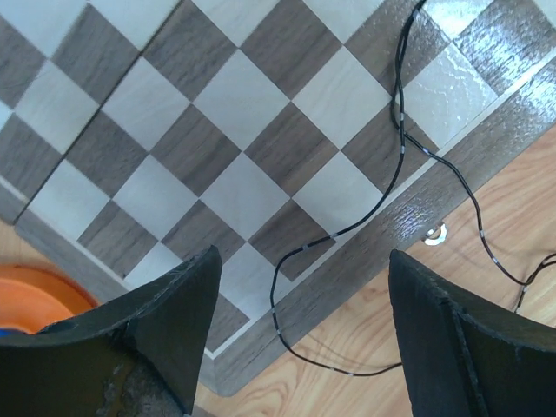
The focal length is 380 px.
Estimate the distance from the camera to the spot at pixel (226,283). A rough figure will do. Don't use digits.
nineteen centimetres
How much distance separates the camera from the spot at pixel (475,314)? A rough figure will do. Don't use digits.
eight centimetres
Could you estimate how far the spot at pixel (54,311) is from the camera? A rough figure will do. Don't use digits.
twenty-two centimetres
Along the viewing direction, how far away is the spot at pixel (424,286)? A rough figure will do. Don't use digits.
ten centimetres
Give me the depth of the spot at pixel (283,176). A rough figure will do. Don't use digits.
seventeen centimetres
What's the distance from my viewpoint to the spot at pixel (163,327)? A rough figure will do. Don't use digits.
nine centimetres
